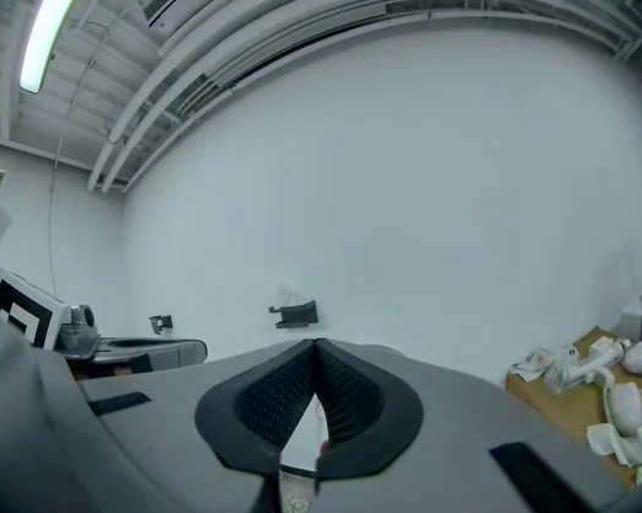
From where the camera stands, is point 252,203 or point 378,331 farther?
point 252,203

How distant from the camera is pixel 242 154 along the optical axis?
88.5 centimetres

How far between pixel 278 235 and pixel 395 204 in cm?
49.1

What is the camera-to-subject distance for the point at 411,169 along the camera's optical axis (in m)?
0.62

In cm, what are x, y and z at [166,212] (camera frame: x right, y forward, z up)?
(-113.5, 111.5, 31.5)

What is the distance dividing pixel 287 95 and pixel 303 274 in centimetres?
97.3

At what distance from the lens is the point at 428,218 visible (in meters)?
0.60

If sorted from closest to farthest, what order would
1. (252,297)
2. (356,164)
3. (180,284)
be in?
(356,164) < (252,297) < (180,284)

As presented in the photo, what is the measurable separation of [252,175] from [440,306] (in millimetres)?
999

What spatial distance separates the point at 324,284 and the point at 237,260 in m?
0.45

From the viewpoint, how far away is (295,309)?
26.12 inches

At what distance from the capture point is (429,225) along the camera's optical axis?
59.9cm

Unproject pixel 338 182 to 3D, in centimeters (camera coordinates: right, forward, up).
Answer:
(7.2, 71.1, 29.6)

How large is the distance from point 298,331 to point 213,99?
159.2 cm

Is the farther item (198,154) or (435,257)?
(198,154)

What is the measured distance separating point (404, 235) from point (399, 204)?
0.12 metres

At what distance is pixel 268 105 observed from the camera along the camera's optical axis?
85.2 centimetres

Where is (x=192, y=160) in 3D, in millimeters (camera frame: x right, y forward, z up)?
(-891, 1043, 656)

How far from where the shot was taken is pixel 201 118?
3.468 ft

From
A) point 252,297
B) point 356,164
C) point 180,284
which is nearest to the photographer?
point 356,164

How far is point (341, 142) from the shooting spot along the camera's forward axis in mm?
712

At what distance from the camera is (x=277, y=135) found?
0.82m
